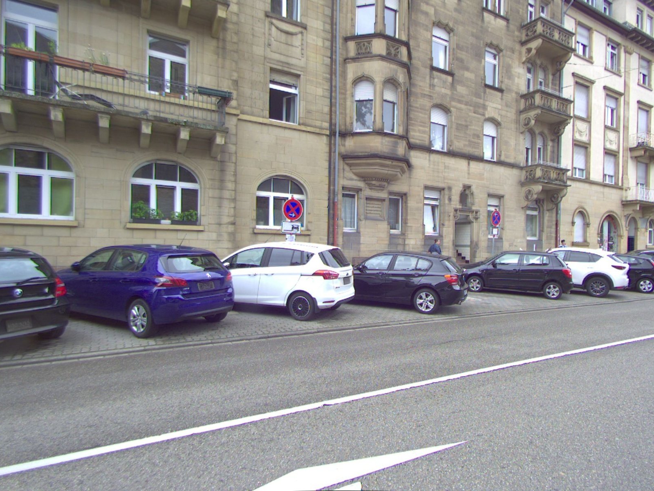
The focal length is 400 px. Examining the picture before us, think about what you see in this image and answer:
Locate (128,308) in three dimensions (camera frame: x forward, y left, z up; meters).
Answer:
(7.00, 3.37, -1.03)

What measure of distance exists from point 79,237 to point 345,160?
30.2ft

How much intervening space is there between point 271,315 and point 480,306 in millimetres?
5598

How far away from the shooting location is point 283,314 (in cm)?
871

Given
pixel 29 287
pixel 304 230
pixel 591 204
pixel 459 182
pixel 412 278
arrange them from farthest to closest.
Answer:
pixel 591 204, pixel 459 182, pixel 304 230, pixel 412 278, pixel 29 287

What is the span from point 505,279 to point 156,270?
36.9 ft

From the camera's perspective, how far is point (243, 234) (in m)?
14.0

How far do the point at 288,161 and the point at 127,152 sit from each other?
522 cm

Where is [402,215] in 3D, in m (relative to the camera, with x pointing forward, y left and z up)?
(17.49, -3.31, 1.27)

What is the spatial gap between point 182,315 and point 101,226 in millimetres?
6447

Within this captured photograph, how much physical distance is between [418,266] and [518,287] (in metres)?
5.70

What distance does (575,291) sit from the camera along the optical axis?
14.1 metres

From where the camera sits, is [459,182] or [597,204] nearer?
[459,182]

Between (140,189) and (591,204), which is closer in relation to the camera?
(140,189)

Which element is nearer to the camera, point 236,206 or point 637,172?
point 236,206

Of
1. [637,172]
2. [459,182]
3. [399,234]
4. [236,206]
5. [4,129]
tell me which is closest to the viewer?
[4,129]

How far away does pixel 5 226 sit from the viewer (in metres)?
10.7

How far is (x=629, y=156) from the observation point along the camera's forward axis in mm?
26954

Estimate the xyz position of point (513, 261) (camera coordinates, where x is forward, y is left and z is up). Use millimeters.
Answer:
(14674, -6952, -568)

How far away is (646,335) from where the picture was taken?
7089 millimetres

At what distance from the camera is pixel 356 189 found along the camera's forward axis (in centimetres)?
1636

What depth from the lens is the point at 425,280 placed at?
9.63 metres

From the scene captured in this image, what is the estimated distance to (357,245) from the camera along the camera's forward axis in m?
16.2
